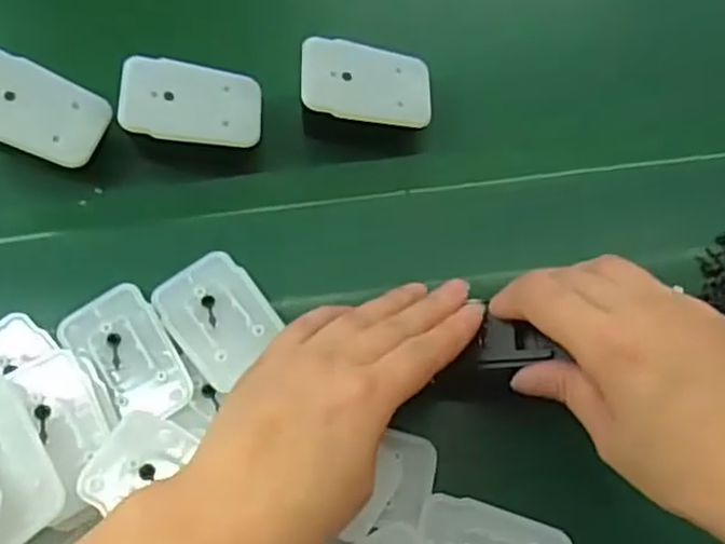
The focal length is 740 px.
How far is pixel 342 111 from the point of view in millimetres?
369

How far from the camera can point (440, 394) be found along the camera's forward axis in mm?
394

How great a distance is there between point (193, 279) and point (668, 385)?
0.218 m

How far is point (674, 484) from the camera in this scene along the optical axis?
255mm

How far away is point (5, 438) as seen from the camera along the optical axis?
315 mm

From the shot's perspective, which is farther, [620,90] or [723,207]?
[620,90]

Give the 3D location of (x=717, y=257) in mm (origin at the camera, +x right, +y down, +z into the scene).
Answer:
(179, -7, 374)

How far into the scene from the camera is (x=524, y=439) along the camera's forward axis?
0.374 metres

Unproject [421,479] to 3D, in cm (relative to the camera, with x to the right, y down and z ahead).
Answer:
(2.7, 9.5, 34.0)

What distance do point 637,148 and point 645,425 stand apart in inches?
63.41

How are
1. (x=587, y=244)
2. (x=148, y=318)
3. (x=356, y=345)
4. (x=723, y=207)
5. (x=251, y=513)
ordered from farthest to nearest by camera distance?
1. (x=587, y=244)
2. (x=723, y=207)
3. (x=148, y=318)
4. (x=356, y=345)
5. (x=251, y=513)

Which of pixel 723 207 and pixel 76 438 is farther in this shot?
pixel 723 207

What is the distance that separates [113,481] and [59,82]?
0.650 ft

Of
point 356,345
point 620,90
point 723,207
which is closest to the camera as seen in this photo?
point 356,345

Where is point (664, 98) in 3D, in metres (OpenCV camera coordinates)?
(0.702, -0.403, 1.731)

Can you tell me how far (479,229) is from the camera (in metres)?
0.798

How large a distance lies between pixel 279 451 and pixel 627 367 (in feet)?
0.411

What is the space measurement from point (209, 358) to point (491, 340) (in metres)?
0.129

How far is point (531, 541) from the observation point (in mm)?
332

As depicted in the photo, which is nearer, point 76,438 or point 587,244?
point 76,438

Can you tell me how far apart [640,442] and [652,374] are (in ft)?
0.082

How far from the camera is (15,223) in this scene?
38.5 centimetres

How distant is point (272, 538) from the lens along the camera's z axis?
25.4 cm
